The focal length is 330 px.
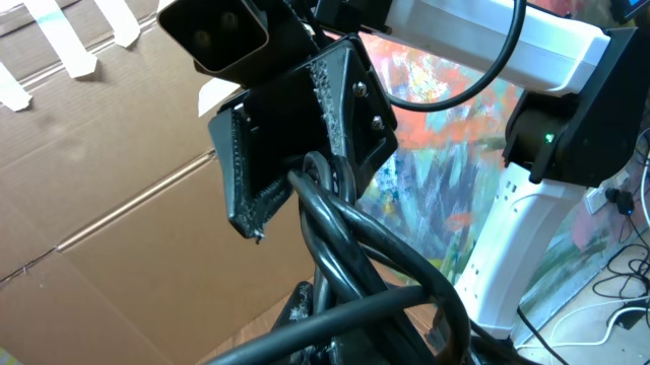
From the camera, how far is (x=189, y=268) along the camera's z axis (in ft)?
2.66

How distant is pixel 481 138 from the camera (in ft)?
3.55

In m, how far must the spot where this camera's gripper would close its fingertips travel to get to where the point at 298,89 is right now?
0.13

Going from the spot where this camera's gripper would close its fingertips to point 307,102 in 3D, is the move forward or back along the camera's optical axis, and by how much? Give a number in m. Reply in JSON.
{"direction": "forward", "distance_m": 0.101}

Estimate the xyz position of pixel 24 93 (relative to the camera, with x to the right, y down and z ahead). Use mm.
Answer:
(-596, -177, 646)

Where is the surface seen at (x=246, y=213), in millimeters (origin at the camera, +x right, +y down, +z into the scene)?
(-37, 14, 152)

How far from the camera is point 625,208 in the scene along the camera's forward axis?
1328 millimetres

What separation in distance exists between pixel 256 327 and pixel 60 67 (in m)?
0.74

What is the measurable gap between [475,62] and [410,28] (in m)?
0.07

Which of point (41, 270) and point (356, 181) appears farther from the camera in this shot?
point (41, 270)

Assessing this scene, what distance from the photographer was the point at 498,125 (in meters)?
1.10

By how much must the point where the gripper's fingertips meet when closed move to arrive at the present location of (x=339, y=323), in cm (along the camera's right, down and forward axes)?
(0.4, -0.7, -3.3)

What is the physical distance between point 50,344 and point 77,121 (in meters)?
0.51

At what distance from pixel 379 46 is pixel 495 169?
591mm

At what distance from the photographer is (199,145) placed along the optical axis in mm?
772

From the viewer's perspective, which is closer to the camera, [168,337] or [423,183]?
[168,337]

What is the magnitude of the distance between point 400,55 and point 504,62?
2.333ft

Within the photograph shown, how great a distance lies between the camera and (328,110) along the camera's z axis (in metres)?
0.16

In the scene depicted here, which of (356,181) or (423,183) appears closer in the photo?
(356,181)

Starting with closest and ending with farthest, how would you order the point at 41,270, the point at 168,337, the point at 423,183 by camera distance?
the point at 41,270 → the point at 168,337 → the point at 423,183

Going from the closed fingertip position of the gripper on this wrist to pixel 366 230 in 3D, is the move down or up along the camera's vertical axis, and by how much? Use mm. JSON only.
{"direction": "up", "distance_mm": 21}

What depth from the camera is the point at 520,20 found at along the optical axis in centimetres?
25.3

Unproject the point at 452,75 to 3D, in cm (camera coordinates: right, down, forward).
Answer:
(38.2, -32.5, 99.3)

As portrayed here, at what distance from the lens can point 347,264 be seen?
8.2cm

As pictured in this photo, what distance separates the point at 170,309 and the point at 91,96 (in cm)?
52.2

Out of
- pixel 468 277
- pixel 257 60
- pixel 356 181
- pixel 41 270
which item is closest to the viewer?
pixel 356 181

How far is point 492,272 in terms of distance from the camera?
1.143 ft
